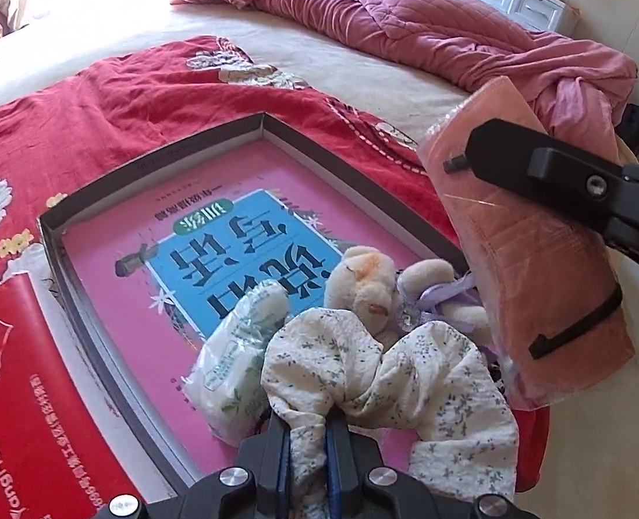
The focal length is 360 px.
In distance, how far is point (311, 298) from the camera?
0.762 ft

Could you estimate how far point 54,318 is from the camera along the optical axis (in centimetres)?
13.0

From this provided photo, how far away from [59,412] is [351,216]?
0.244 metres

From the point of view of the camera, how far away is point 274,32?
634mm

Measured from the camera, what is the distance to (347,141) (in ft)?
1.164

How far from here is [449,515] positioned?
0.059 metres

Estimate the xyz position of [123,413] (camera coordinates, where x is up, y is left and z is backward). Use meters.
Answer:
(-0.071, 0.095, -0.141)

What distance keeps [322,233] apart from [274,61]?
40.2 centimetres

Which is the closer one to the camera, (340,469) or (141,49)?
(340,469)

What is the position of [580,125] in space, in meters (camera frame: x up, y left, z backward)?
(0.248, -0.438, -0.458)

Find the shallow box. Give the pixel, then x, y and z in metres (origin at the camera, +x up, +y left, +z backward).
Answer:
(49, 233), at (0.029, 0.205, -0.217)

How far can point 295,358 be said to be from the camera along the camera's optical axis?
0.106m

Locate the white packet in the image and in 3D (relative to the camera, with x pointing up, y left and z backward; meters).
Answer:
(238, 362), at (-0.038, 0.031, -0.128)

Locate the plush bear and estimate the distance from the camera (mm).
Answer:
(364, 280), 190 mm

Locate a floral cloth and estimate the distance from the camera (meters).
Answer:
[389, 373], 0.098 meters

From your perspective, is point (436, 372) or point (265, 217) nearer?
point (436, 372)

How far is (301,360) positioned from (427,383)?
39 mm

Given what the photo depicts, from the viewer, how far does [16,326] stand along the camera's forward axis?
109 mm

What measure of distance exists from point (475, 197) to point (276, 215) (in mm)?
195

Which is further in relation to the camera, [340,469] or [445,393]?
[445,393]

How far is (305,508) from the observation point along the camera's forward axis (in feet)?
0.259
